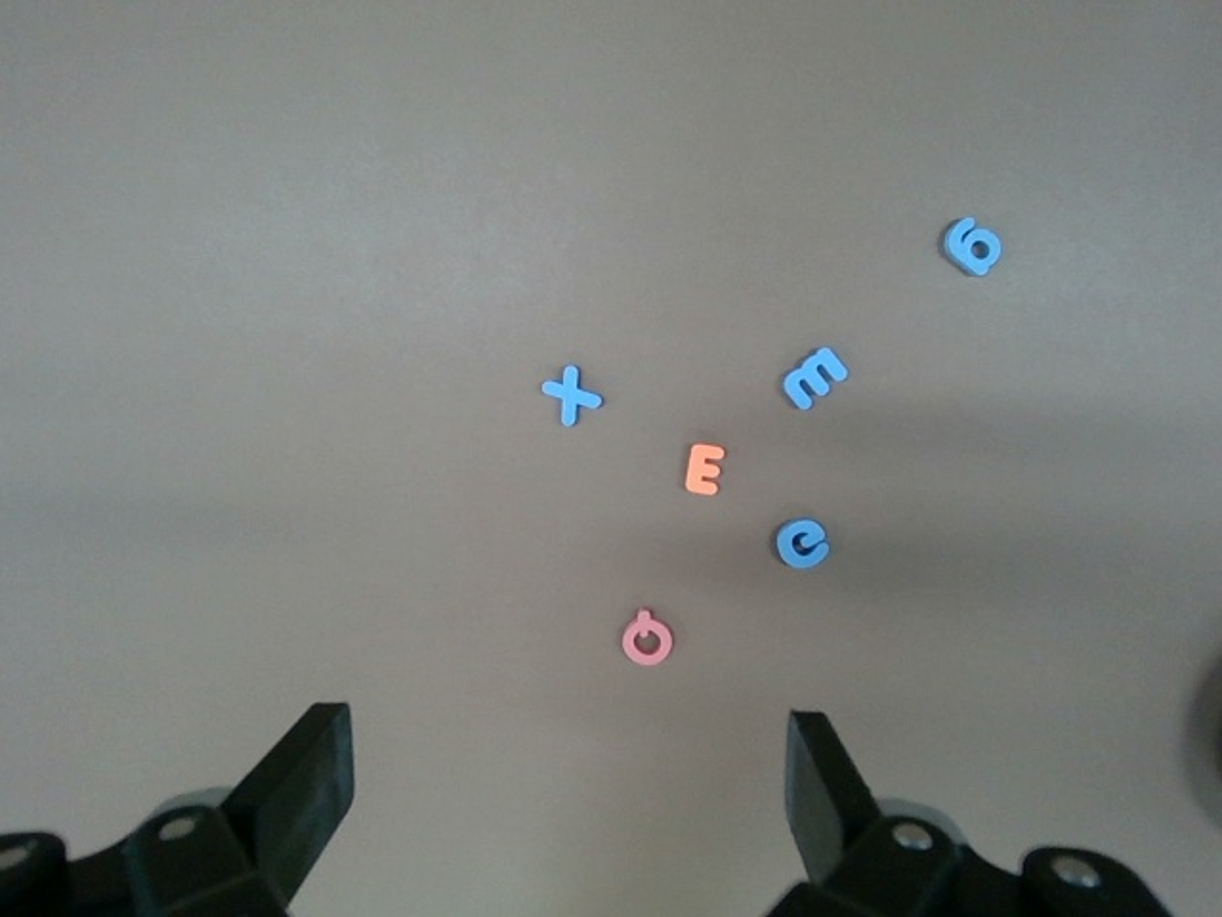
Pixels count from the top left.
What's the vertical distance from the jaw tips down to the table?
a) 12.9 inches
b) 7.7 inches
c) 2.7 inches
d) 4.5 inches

a

